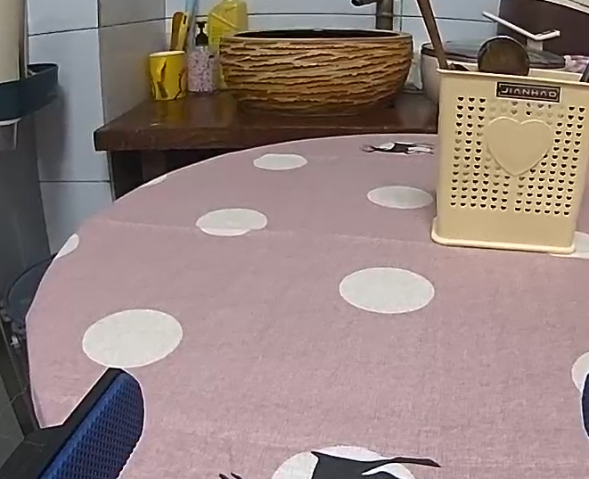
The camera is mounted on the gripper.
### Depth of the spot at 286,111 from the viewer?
964 mm.

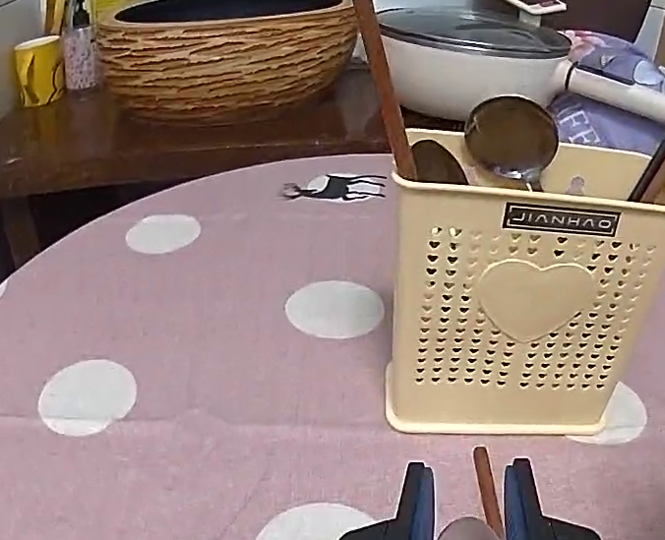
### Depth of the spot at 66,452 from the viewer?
320 mm.

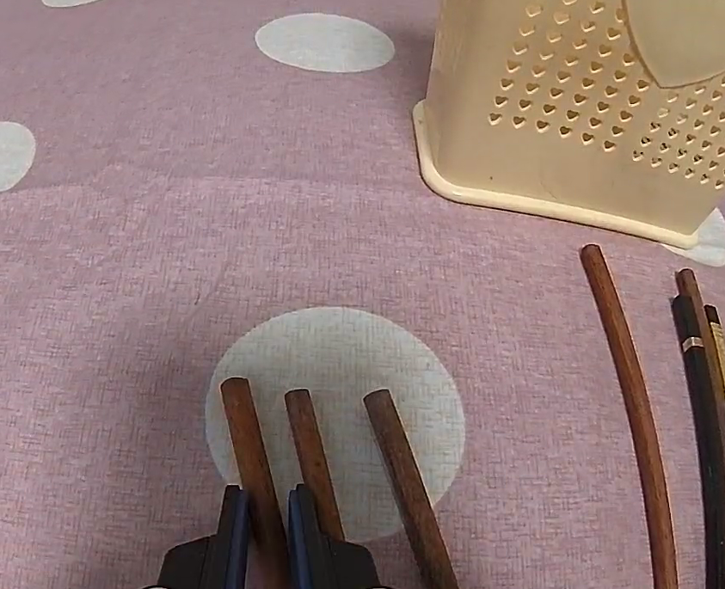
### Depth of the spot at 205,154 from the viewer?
191 mm.

